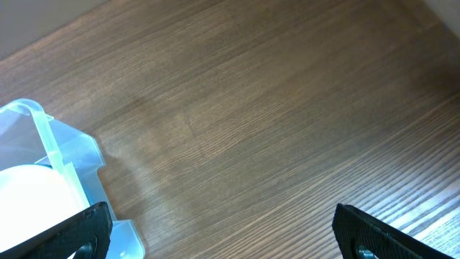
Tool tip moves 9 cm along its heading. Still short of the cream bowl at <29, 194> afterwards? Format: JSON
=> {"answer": true}
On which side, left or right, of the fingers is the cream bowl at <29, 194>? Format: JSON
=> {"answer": "left"}
